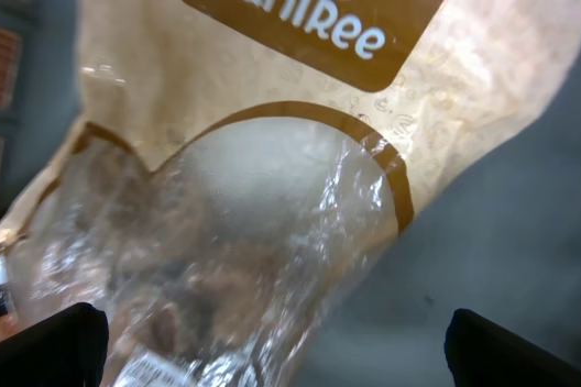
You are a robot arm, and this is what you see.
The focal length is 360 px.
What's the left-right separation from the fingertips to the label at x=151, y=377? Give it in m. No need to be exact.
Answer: left 0.04
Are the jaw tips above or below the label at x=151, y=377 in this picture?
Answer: above
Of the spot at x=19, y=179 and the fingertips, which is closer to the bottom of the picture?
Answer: the fingertips
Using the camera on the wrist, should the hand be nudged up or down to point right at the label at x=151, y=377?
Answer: down
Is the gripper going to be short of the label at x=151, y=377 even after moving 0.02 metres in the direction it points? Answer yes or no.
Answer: no
